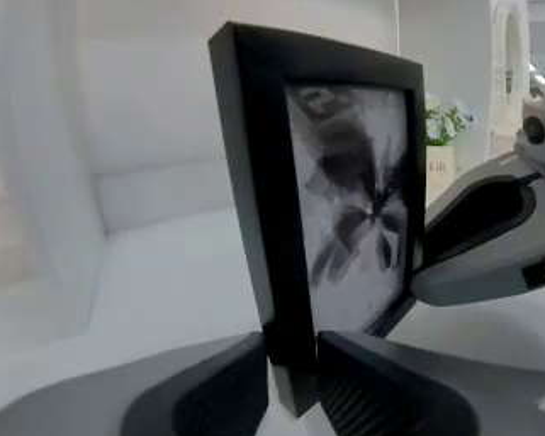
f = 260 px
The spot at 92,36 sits 291 mm from the camera.
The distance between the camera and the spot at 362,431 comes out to 69 mm.
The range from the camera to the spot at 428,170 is 438 mm.
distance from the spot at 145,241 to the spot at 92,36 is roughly 317 mm
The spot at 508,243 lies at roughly 99 mm from the camera.
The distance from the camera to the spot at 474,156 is 467 mm.
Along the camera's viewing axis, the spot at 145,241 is 337 mm out.
